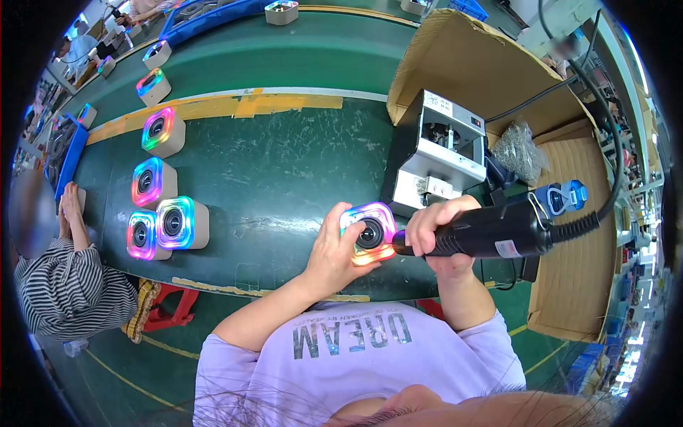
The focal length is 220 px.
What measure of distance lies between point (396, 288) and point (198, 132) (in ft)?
1.73

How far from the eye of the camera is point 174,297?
2.329ft

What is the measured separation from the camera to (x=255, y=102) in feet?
1.30

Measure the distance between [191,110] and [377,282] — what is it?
561 millimetres

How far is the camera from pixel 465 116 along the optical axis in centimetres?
29.0

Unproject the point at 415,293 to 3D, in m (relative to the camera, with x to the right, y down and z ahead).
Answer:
(0.137, 0.143, 0.394)

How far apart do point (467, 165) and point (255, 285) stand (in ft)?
1.31

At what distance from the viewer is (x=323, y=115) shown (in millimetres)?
413

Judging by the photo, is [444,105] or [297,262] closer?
[444,105]

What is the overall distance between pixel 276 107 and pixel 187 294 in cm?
91.3

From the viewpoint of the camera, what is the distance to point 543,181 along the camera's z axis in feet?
1.49

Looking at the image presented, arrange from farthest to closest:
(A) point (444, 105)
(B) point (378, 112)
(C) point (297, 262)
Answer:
(B) point (378, 112) → (C) point (297, 262) → (A) point (444, 105)

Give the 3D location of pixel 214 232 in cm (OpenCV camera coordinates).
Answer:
(-24.6, 2.4, 35.8)

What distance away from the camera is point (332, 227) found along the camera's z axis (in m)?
0.30

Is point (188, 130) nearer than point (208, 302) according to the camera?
Yes

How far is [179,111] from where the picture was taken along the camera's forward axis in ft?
1.20

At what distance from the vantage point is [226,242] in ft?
1.18

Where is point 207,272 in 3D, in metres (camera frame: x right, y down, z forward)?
(-0.259, 0.099, 0.344)

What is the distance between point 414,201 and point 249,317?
0.32 m

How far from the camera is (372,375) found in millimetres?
211

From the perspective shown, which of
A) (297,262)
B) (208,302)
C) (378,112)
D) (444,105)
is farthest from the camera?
(208,302)

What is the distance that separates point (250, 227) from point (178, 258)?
176 mm
